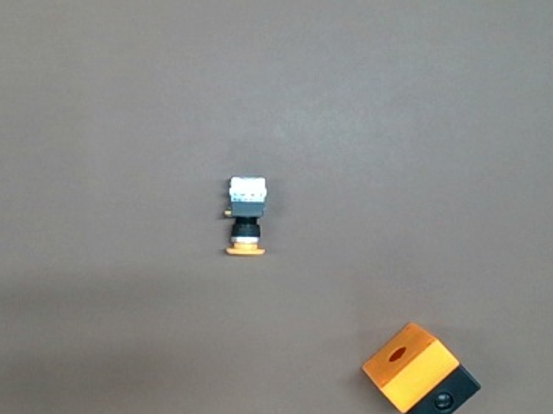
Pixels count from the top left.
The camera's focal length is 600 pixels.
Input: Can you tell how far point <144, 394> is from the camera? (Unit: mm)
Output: 610 mm
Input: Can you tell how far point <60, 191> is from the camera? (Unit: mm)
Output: 592 mm
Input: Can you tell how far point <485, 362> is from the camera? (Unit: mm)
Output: 649 mm
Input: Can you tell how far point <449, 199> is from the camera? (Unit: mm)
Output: 637 mm
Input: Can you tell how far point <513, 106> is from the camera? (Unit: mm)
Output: 639 mm
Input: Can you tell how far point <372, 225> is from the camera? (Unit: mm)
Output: 629 mm
